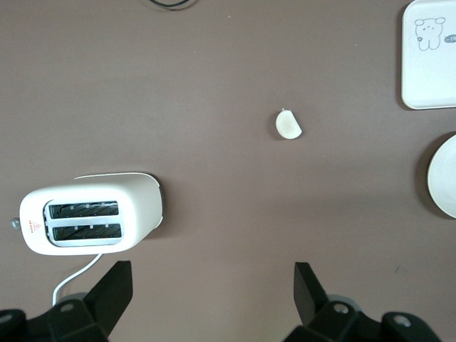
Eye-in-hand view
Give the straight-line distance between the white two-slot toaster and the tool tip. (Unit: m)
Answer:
0.431 m
